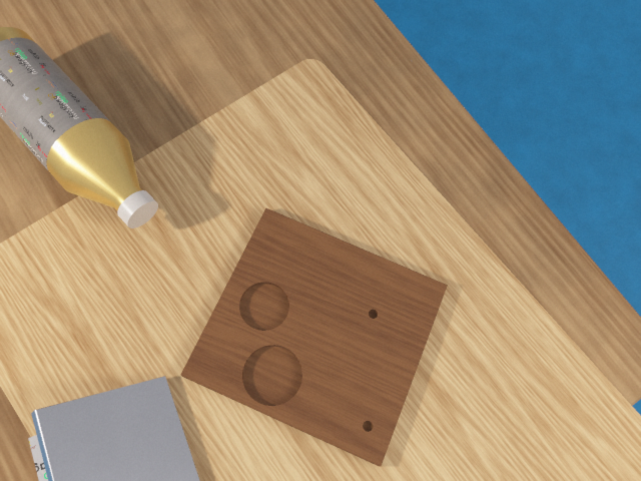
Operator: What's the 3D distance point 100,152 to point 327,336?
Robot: 232 millimeters.
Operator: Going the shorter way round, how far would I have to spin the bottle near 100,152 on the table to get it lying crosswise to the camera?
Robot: 46°.
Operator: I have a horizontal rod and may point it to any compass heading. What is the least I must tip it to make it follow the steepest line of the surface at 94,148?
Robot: 27°.
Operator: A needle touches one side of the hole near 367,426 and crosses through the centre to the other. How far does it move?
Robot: 8 millimeters.
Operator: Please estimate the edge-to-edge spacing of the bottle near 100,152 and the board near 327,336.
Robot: 79 millimeters.
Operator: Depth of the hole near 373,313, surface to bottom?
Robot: 5 millimeters.
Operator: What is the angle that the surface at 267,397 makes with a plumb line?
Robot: 90°.
